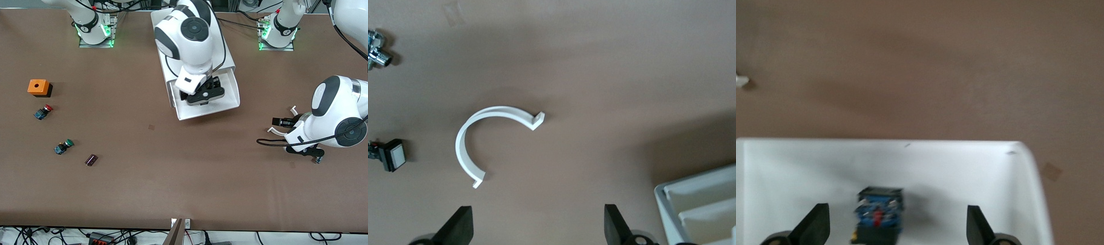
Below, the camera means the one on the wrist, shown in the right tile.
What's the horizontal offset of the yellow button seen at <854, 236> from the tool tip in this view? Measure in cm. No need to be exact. Probably 4 centimetres left.
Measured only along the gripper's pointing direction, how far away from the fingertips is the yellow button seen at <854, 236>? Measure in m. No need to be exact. Approx. 0.02 metres.
